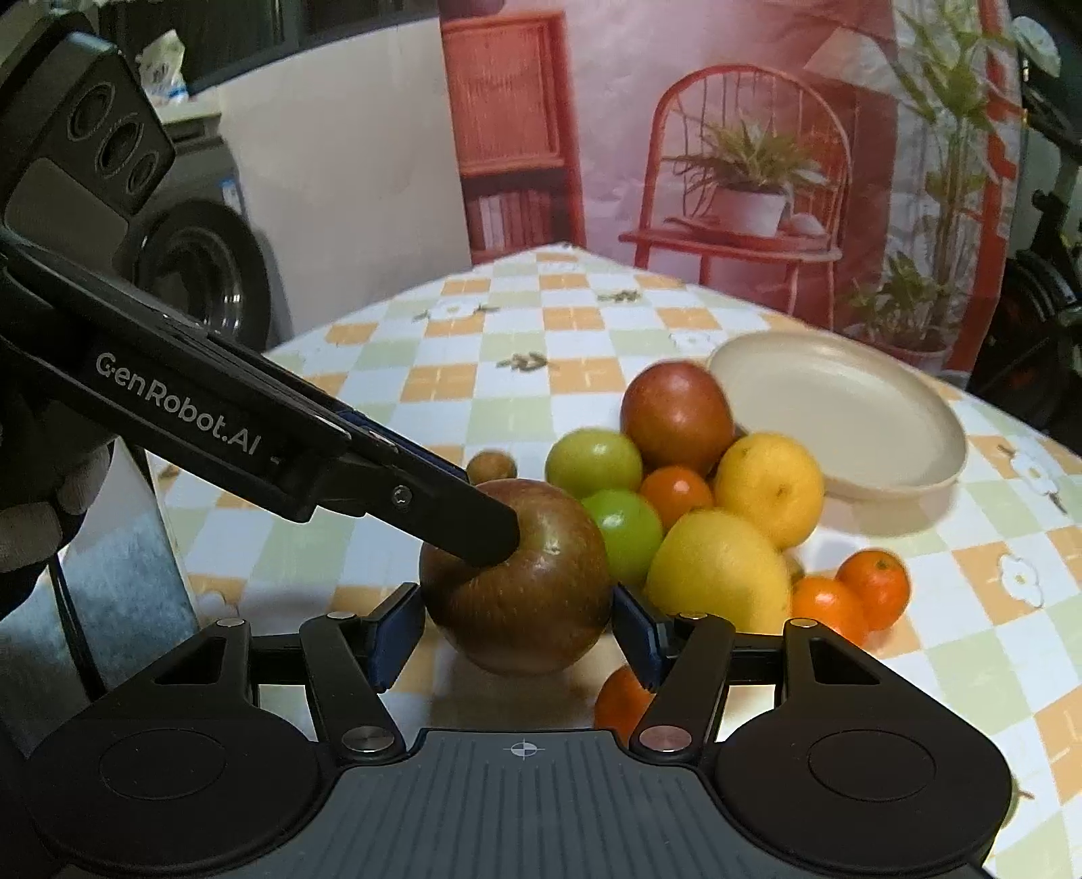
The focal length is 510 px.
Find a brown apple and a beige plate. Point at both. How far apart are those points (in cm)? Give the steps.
Brown apple: pixel (527, 614), depth ~ 12.3 cm
Beige plate: pixel (880, 435), depth ~ 28.1 cm
Difference in the image plane ~ 25.4 cm
Depth difference = 28.1 - 12.3 = 15.8 cm
Straight-line distance = sqrt(difference in the image plane**2 + depth difference**2) = sqrt(25.4**2 + 15.8**2) = 29.9 cm
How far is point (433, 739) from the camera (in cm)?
5.7
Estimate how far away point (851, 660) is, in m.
0.068
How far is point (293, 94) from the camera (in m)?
0.890
